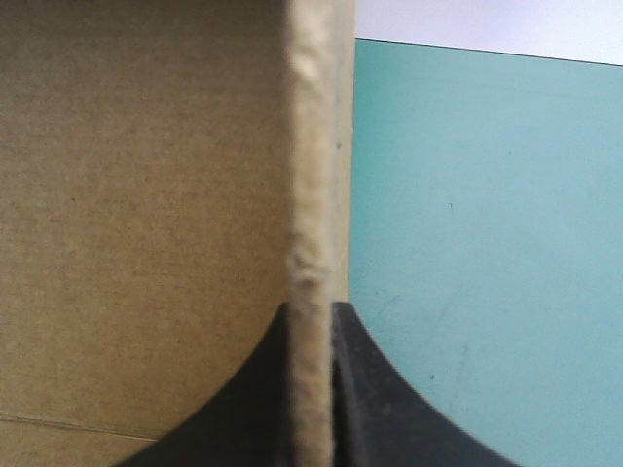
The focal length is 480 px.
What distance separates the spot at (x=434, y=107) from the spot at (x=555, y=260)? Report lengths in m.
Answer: About 0.213 m
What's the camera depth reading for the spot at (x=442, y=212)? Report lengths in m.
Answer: About 0.493 m
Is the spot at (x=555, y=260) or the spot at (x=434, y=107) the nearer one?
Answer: The spot at (x=555, y=260)
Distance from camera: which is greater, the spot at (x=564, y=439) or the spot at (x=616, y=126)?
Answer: The spot at (x=616, y=126)
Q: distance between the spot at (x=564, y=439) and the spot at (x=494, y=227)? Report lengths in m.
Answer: About 0.190 m
